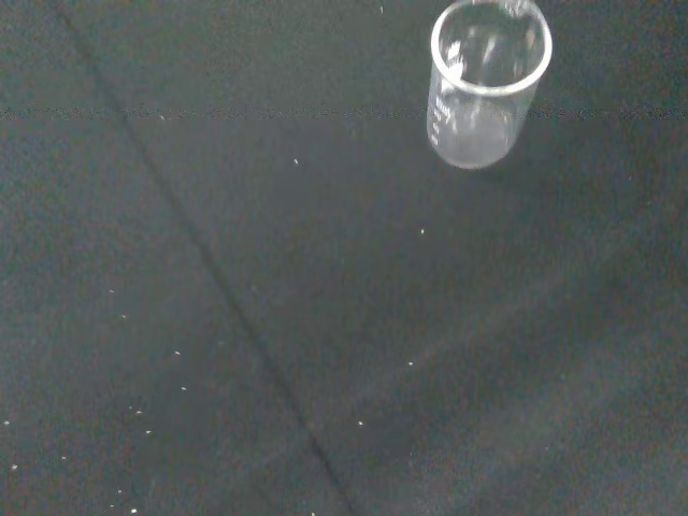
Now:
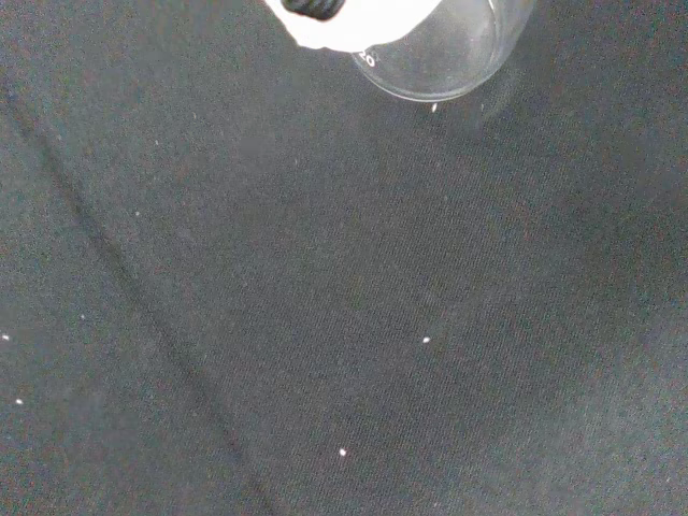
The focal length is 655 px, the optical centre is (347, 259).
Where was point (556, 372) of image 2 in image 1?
[485, 385]
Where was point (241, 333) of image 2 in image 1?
[306, 356]
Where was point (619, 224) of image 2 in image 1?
[528, 301]
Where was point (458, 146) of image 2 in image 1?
[435, 252]
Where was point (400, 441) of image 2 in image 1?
[393, 420]
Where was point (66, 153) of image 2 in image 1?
[210, 249]
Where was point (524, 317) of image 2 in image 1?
[468, 353]
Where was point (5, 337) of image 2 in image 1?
[175, 352]
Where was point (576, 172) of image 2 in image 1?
[504, 269]
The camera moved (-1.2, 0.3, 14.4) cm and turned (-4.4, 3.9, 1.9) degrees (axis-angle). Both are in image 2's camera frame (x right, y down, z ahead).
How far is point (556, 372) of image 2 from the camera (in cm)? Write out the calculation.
Match in image 1: (485, 385)
Lens distortion: small
With the camera's turn undone = (485, 385) rotated by (4.4, -3.9, -1.9) degrees = (441, 329)
Shift in x = 441 - 556 = -115 px
Pixels from centre = 441 - 347 = 94 px
Depth = (focal length × move right - pixels from centre × move ahead) / shift = (655 × (-1.2) - 94 × 14.4) / (-115) = (-786 - 1353.6) / (-115) = -2139.6 / (-115) = 18.6 cm
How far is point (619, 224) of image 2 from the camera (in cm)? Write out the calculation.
Match in image 1: (528, 301)
Lens distortion: small
With the camera's turn undone = (528, 301) rotated by (4.4, -3.9, -1.9) degrees = (481, 245)
Shift in x = 481 - 619 = -138 px
Pixels from centre = 481 - 347 = 134 px
Depth = (focal length × move right - pixels from centre × move ahead) / shift = (655 × (-1.2) - 134 × 14.4) / (-138) = (-786 - 1929.6) / (-138) = -2715.6 / (-138) = 19.7 cm
